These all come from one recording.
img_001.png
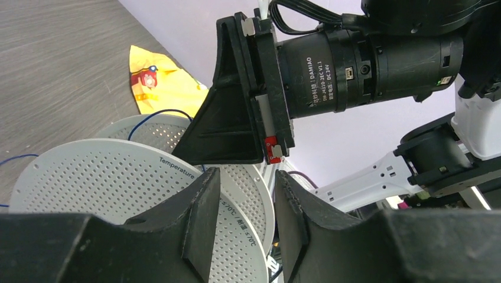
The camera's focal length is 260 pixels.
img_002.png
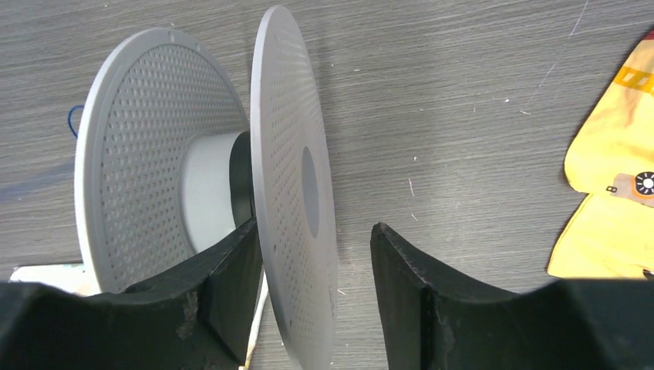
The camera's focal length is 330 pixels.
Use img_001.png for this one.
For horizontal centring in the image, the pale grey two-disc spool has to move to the right.
